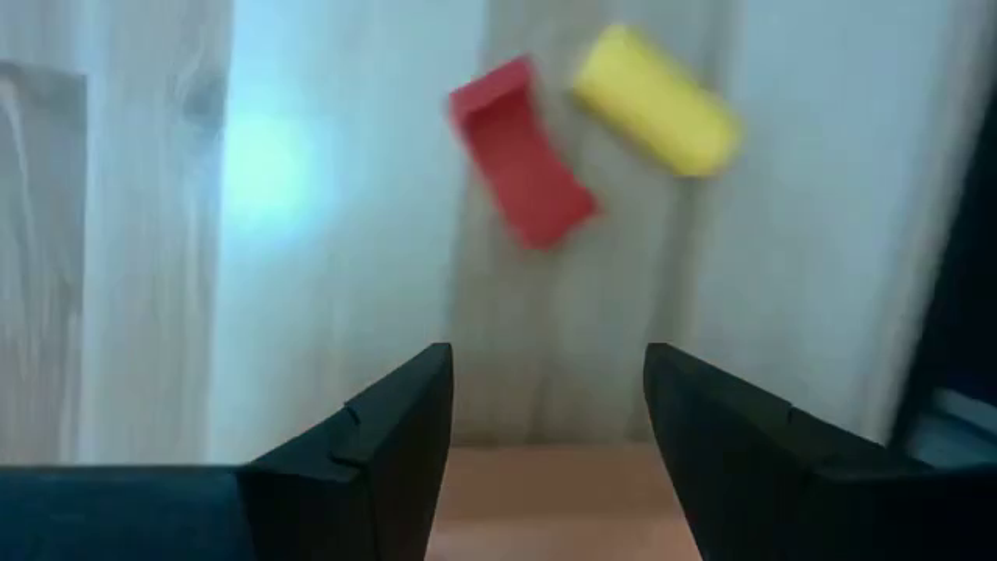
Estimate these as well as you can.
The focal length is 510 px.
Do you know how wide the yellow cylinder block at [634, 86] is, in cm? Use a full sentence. Edge to edge, the yellow cylinder block at [634, 86] spans 2.9 cm.
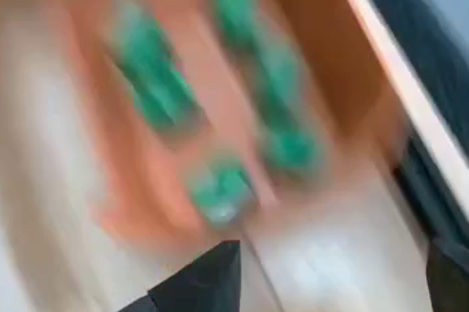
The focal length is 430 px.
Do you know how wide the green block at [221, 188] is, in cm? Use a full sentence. Edge to edge, the green block at [221, 188] spans 3.4 cm.
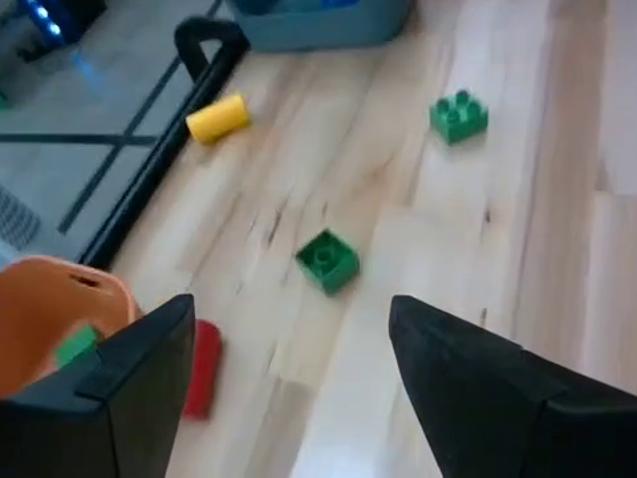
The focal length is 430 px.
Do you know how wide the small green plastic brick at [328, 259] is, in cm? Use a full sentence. Edge to edge, the small green plastic brick at [328, 259] spans 3.8 cm.
